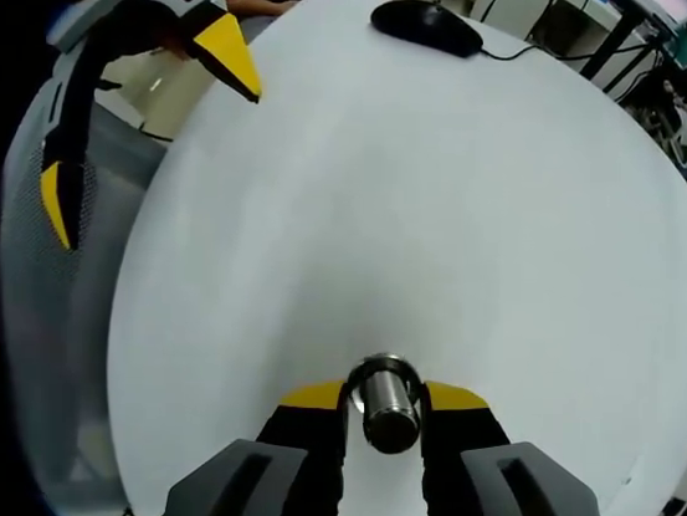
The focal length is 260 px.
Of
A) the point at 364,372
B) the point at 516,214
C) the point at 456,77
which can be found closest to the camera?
the point at 364,372

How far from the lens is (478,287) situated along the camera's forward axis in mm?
137

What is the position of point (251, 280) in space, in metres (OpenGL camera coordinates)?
(-0.054, -0.013, -0.149)

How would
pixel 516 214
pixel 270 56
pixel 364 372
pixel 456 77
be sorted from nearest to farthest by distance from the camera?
pixel 364 372
pixel 516 214
pixel 456 77
pixel 270 56

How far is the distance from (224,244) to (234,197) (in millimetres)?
32

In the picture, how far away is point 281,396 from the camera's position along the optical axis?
13.5 centimetres

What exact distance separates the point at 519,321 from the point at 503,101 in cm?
17.5

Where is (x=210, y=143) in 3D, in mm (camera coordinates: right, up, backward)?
(-105, 88, -172)

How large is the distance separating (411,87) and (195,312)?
0.721 feet

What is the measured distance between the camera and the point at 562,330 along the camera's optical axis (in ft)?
0.411

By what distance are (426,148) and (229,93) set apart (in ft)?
0.569

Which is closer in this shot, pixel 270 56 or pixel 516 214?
pixel 516 214

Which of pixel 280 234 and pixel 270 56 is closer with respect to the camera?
pixel 280 234

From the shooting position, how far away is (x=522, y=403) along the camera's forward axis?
120 millimetres

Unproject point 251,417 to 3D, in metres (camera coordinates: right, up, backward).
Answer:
(-0.059, -0.096, -0.134)

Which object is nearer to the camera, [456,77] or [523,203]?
[523,203]

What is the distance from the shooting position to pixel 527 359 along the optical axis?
125mm

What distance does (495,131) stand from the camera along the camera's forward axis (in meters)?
0.155

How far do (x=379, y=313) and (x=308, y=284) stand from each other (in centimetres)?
4.2

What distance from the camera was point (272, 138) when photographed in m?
0.166

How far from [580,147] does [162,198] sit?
355 millimetres

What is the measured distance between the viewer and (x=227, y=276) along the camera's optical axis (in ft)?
0.495

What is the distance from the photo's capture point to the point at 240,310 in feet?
0.480
